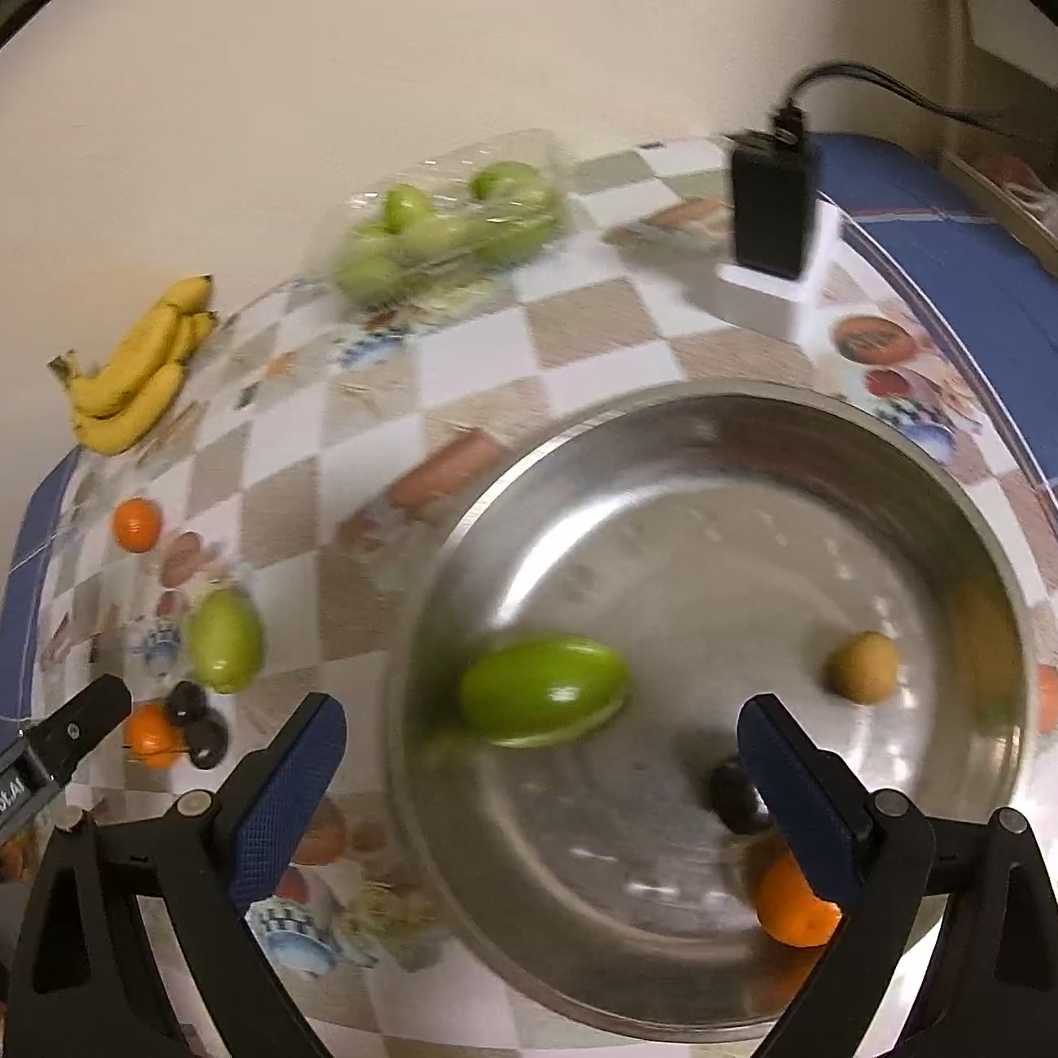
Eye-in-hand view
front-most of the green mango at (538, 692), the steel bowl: The green mango.
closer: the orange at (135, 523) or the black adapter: The black adapter.
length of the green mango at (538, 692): 2.3 inches.
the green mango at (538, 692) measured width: 1.4 inches.
